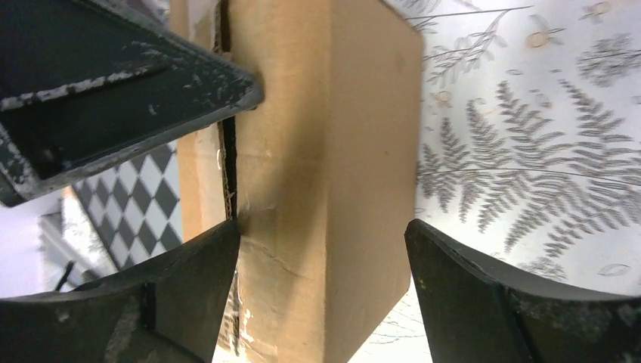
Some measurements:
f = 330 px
1. From the camera's point of view, is pixel <298, 290> or pixel <469, 168> farther away?
(1) pixel <469, 168>
(2) pixel <298, 290>
1
2. Pixel <487, 288> from pixel <542, 31>, distance?
(1) 17 cm
(2) 11 cm
1
3. Depth order question: does pixel <542, 31> come after pixel <487, 288> going away from the camera?
(1) No
(2) Yes
2
4. How far does pixel <581, 57> sit from pixel <360, 235>?
(1) 15 cm
(2) 27 cm
1
5. please estimate depth for pixel <570, 16>
(1) 37 cm
(2) 80 cm
(3) 17 cm
3
6. Please report the distance between the lens and pixel <360, 235>.
(1) 15 cm
(2) 23 cm
1
